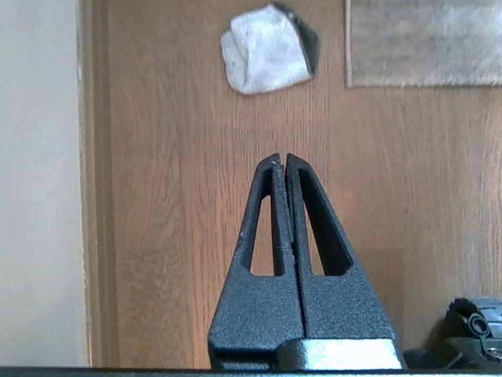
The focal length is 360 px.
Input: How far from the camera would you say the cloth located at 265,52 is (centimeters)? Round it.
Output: I'd estimate 55 centimeters.
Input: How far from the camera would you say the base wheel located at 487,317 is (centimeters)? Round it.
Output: I'd estimate 50 centimeters.
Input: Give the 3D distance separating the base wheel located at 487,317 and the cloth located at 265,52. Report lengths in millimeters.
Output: It's about 504 millimeters.
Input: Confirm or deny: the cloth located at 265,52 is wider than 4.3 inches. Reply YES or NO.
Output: YES
